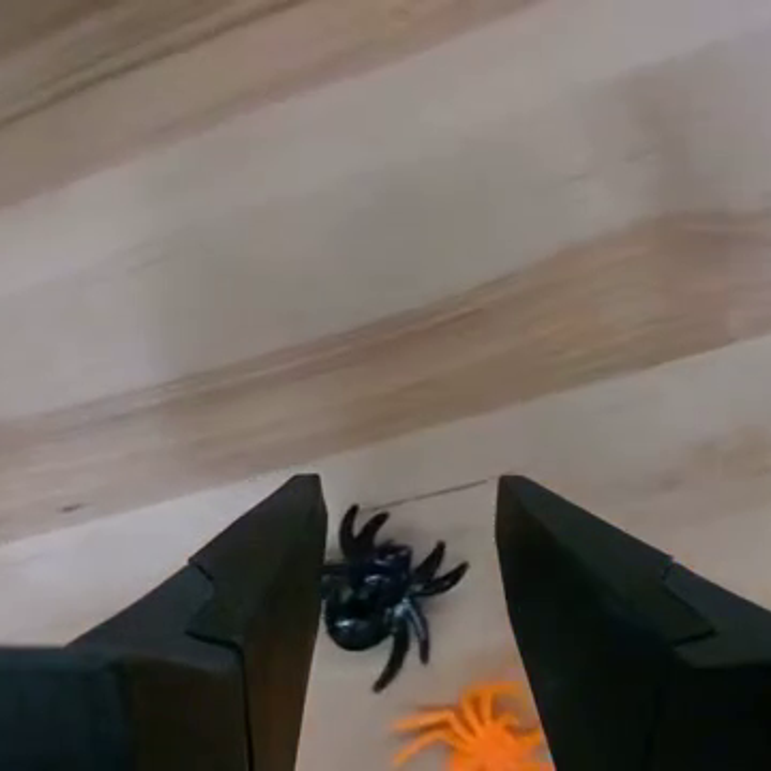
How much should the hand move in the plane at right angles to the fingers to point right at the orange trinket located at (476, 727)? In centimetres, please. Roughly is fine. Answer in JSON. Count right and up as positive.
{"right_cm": 1, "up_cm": -4}

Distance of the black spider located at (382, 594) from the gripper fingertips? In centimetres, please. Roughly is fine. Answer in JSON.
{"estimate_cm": 2}

